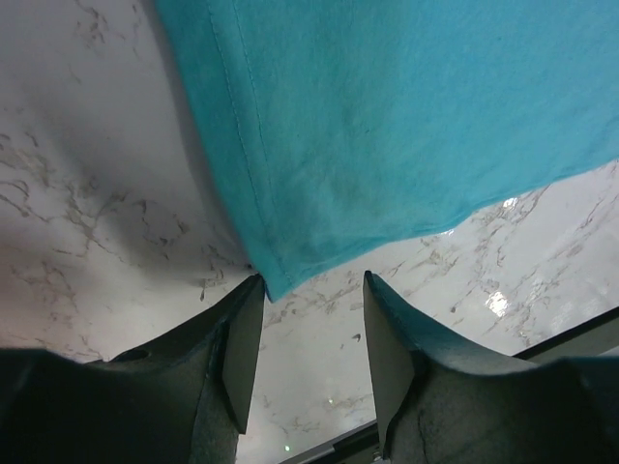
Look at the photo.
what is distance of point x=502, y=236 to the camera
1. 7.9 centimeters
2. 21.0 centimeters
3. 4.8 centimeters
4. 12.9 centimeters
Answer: 2
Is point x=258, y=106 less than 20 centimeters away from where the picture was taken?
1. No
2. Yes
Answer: 2
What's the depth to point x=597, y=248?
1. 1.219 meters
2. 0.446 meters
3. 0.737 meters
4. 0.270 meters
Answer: 4
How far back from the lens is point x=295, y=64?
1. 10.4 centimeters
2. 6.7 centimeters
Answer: 1
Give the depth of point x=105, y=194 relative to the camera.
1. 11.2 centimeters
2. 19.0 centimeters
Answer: 1
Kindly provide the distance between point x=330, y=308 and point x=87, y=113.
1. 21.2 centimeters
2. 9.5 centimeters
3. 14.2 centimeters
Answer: 3
